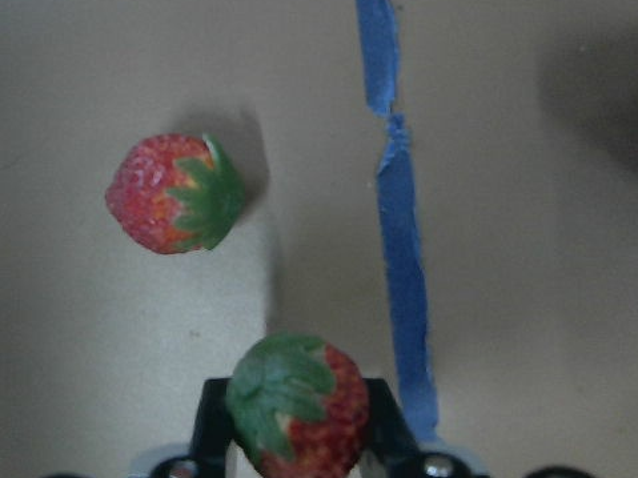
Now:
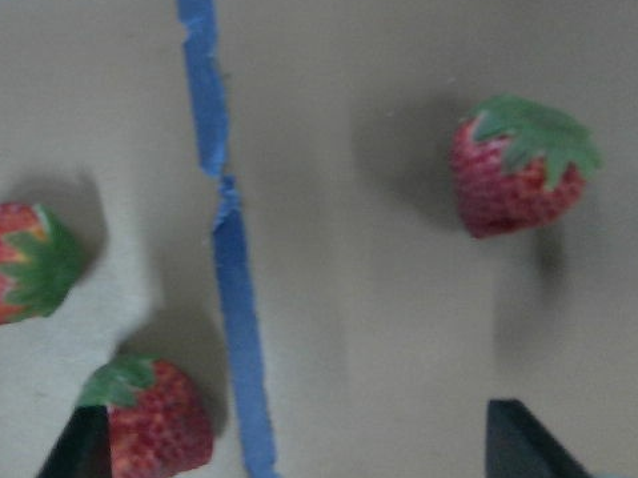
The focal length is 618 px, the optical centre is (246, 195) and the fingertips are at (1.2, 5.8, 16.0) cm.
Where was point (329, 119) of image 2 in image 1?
[513, 55]
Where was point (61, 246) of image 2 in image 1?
[228, 177]
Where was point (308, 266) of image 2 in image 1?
[482, 216]
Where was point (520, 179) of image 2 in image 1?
out of view
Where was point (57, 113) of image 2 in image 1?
[222, 47]
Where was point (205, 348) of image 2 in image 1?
[365, 299]
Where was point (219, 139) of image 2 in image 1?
[389, 75]
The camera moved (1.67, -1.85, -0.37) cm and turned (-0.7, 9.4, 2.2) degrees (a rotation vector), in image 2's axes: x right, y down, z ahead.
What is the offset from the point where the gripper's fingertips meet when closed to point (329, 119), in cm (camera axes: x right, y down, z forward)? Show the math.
Match in image 1: (513, 55)
Lens distortion: small
Without the rotation = (513, 55) rotated by (0.7, -9.4, -2.2) degrees = (395, 47)
Disparity in y = 47 − 119 = -72 px
Pixels from centre = 47 − 195 = -148 px
Depth = (focal length × move down − pixels from centre × move ahead) / disparity = (618 × (-1.85) − (-148) × (-0.37)) / (-72) = (-1143.3 − 54.76) / (-72) = -1198.06 / (-72) = 16.6 cm
Right of the camera = (x − centre x) × depth / focal length = (329 − 246) × 16.6 / 618 = 2.2 cm
Down from the camera = (y − centre y) × depth / focal length = (119 − 195) × 16.6 / 618 = -2.0 cm
From the fingertips = (right, down, depth) − fingertips = (2.2, -2.0, 16.6) − (1.2, 5.8, 16.0) = (1.0, -7.8, 0.6) cm
If I closed now, would that point be between the fingertips? no
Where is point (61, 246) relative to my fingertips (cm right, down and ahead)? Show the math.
Match in image 1: (228, 177)
Lens distortion: small
Without the rotation = (228, 177) rotated by (0.7, -9.4, -2.2) degrees = (124, 172)
Disparity in y = 172 − 246 = -74 px
Pixels from centre = 172 − 195 = -23 px
Depth = (focal length × move down − pixels from centre × move ahead) / disparity = (618 × (-1.85) − (-23) × (-0.37)) / (-74) = (-1143.3 − 8.51) / (-74) = -1151.81 / (-74) = 15.6 cm
Right of the camera = (x − centre x) × depth / focal length = (61 − 246) × 15.6 / 618 = -4.7 cm
Down from the camera = (y − centre y) × depth / focal length = (246 − 195) × 15.6 / 618 = 1.3 cm
From the fingertips = (right, down, depth) − fingertips = (-4.7, 1.3, 15.6) − (1.2, 5.8, 16.0) = (-5.9, -4.5, -0.4) cm
If I closed now, would that point be between the fingertips? no
